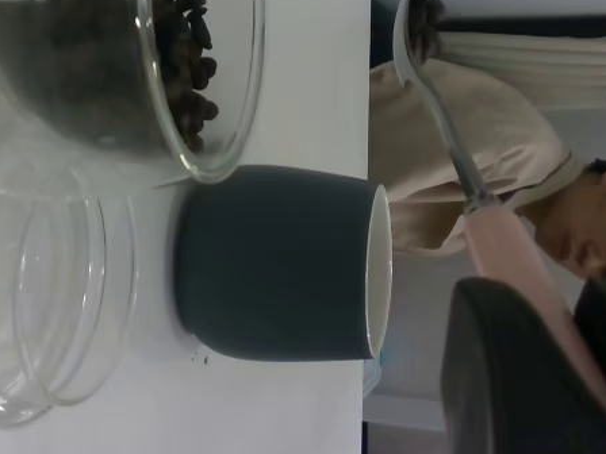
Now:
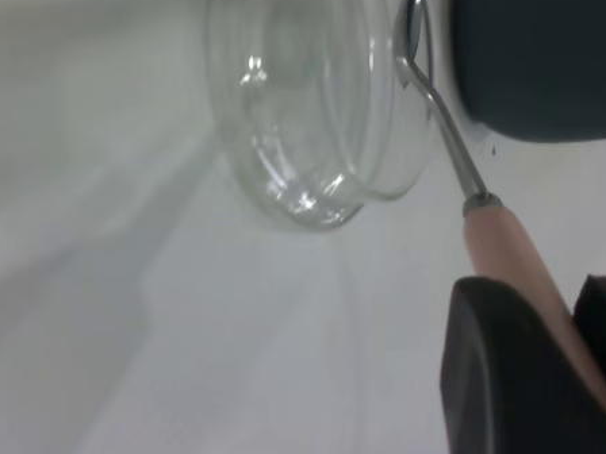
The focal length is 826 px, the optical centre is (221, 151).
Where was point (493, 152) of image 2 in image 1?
[205, 360]
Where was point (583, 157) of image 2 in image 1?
[301, 372]
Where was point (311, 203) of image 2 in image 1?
[1, 403]
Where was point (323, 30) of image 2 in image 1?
[44, 248]
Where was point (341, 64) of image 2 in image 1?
[57, 278]
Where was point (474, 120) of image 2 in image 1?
[187, 332]
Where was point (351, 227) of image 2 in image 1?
[43, 426]
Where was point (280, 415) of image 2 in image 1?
out of view
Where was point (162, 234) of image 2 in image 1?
out of view
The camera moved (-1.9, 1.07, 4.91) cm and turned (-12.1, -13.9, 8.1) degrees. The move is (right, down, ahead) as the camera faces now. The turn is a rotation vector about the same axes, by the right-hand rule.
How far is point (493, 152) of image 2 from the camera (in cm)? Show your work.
Match in image 1: (205, 360)
Lens distortion: small
With the camera's turn undone = (205, 360) rotated by (12.1, 13.9, -8.1) degrees = (424, 170)
Parallax in x = 424 − 493 = -69 px
Pixels from centre = 424 − 221 = 203 px
Depth = (focal length × move right − pixels from centre × move ahead) ÷ parallax = (826 × (-1.9) − 203 × 4.91) ÷ (-69) = (-1569.4 − 996.73) ÷ (-69) = -2566.13 ÷ (-69) = 37.2 cm
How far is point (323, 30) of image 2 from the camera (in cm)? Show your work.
Match in image 1: (44, 248)
Lens distortion: small
With the camera's turn undone = (44, 248) rotated by (12.1, 13.9, -8.1) degrees = (250, 82)
Parallax in x = 250 − 323 = -73 px
Pixels from centre = 250 − 221 = 29 px
Depth = (focal length × move right − pixels from centre × move ahead) ÷ parallax = (826 × (-1.9) − 29 × 4.91) ÷ (-73) = (-1569.4 − 142.39) ÷ (-73) = -1711.79 ÷ (-73) = 23.4 cm
